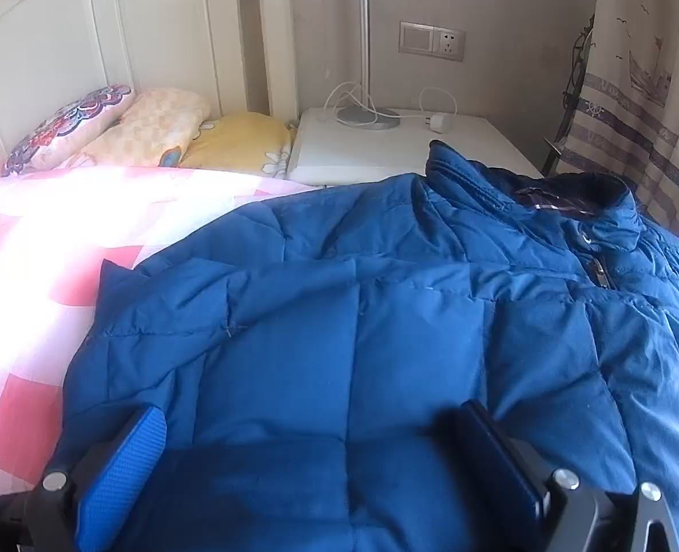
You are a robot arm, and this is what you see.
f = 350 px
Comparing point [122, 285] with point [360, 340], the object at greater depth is point [122, 285].
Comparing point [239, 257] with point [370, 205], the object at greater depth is point [370, 205].
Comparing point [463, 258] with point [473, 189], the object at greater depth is point [473, 189].
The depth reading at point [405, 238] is 184 mm.
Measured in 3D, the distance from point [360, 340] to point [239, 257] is 85 mm.
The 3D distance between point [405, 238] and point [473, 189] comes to 76 mm.
